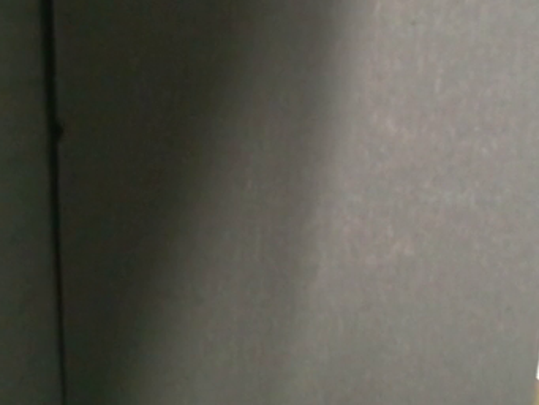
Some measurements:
In the gripper's frame, the box at [307, 182] sits relative to its pointing line, up or down, at 4.9 cm up.
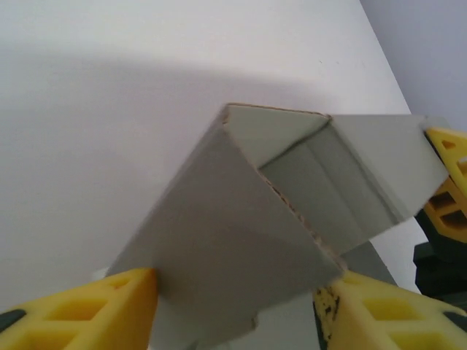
In the gripper's frame, the box at [241, 233] sits relative to its pointing line, up or down, at 2.9 cm up.
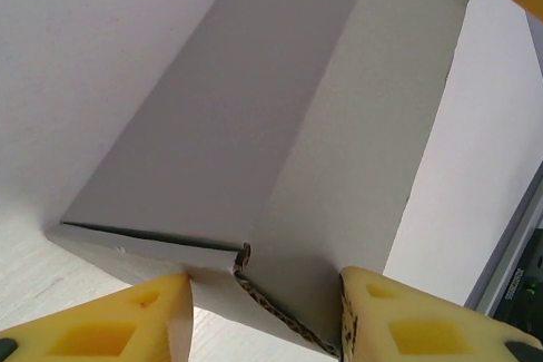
In the gripper's frame, the paper box at [315, 110] sits relative to its pointing line, up or down, at 3.4 cm up.
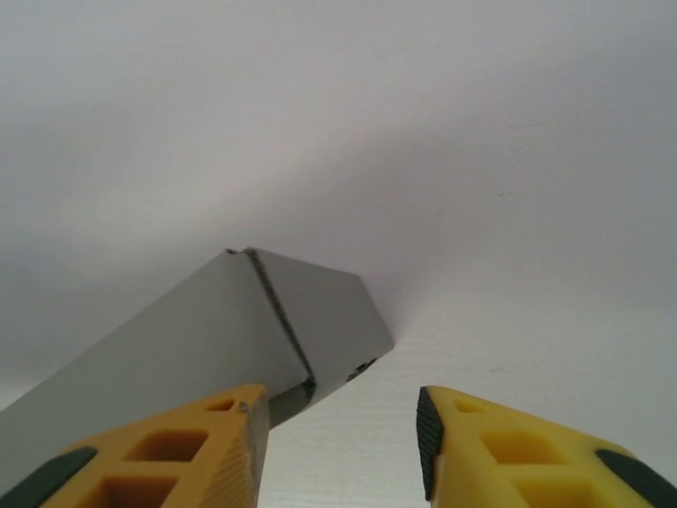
In the gripper's frame, the paper box at [212, 328] sits relative to its pointing line, up or down, at 0.7 cm up.
